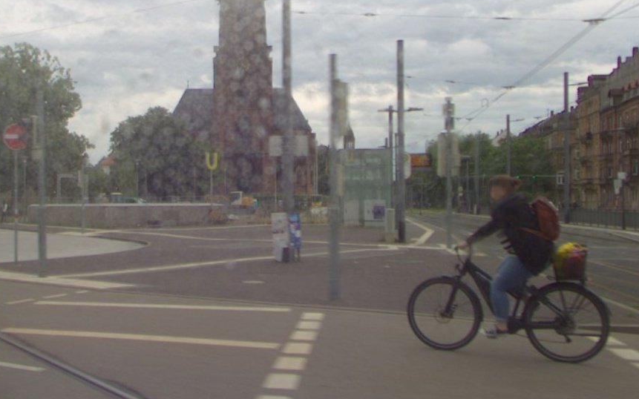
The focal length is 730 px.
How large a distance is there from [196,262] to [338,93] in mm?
8735

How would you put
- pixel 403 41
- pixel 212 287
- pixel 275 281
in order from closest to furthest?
pixel 212 287
pixel 275 281
pixel 403 41

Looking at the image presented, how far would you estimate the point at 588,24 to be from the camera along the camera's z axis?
58.6 ft

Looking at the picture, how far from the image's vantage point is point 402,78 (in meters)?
28.0

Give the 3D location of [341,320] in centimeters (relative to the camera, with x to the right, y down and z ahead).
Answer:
(26, 150, 963)

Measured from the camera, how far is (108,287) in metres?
12.5

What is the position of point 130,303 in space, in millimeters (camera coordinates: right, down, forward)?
(-2847, 1507, 10644)

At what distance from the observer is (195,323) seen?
9040 millimetres

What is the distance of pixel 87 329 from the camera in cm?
849

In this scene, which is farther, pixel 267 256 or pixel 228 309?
pixel 267 256

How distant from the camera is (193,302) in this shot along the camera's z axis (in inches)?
424

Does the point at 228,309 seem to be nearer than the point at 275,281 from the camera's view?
Yes

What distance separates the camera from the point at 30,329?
27.7 ft

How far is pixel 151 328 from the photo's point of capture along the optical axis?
865 cm

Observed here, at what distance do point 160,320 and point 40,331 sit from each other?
1587 millimetres

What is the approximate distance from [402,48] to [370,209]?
1394 centimetres

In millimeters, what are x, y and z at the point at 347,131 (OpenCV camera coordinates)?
(394, -1014, 11462)

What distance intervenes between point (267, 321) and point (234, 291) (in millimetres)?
3425

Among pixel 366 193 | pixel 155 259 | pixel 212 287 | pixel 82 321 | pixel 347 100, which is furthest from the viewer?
pixel 366 193

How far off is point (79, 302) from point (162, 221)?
32.9m

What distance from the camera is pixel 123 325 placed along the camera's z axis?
28.5 ft

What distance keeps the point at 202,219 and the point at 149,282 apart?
104 ft

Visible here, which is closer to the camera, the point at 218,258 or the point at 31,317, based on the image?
the point at 31,317
